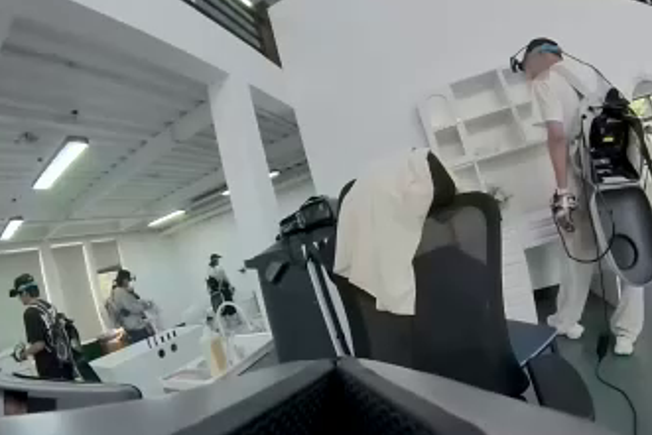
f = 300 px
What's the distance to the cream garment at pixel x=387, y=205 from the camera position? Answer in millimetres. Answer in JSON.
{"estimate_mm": 807}
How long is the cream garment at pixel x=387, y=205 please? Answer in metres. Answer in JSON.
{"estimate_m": 0.397}
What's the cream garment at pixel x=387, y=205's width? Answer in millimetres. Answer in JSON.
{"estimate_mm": 236}
